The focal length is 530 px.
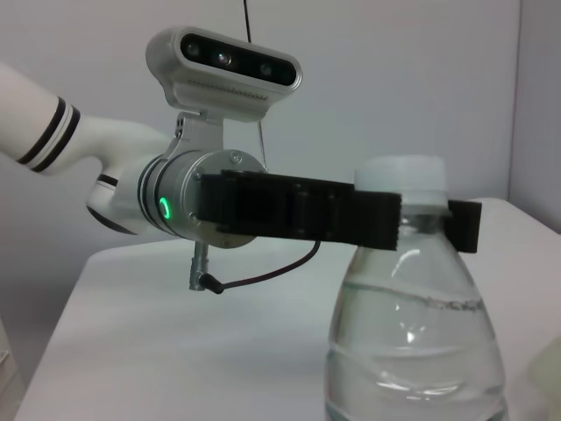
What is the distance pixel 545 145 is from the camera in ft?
2.322

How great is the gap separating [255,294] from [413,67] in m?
0.385

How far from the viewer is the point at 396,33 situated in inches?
28.03

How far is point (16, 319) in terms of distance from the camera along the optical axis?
77.2 cm

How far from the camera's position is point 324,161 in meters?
0.768

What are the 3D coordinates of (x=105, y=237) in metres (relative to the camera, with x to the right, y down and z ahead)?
(-0.255, 0.036, 0.752)

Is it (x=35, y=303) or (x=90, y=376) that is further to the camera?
(x=35, y=303)

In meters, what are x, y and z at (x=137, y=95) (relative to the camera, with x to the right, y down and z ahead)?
(-0.193, -0.151, 0.691)

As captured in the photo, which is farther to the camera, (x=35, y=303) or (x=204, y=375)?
(x=35, y=303)

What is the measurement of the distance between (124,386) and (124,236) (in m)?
0.327

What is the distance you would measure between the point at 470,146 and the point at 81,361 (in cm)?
59.6

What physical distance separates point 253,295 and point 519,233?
34.9cm

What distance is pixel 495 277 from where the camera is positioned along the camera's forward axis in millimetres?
582

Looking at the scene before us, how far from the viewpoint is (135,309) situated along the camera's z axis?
580mm

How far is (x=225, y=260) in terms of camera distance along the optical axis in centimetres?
67.2

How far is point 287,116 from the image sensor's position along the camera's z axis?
0.735m

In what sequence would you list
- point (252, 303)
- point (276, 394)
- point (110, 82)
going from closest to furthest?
point (276, 394) < point (252, 303) < point (110, 82)
